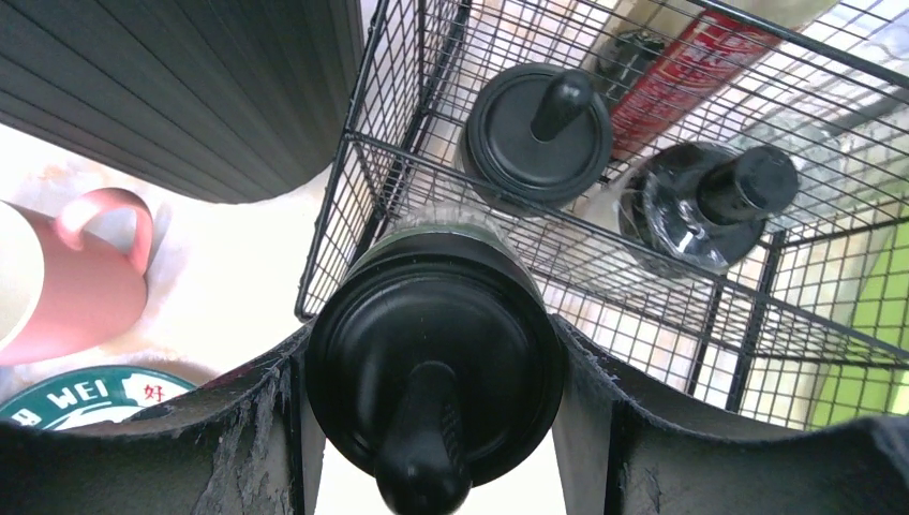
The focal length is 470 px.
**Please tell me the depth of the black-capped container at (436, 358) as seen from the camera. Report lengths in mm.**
About 105 millimeters from the camera.

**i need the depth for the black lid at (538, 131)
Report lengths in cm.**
18.2 centimeters or so.

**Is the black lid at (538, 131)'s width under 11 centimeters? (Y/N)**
Y.

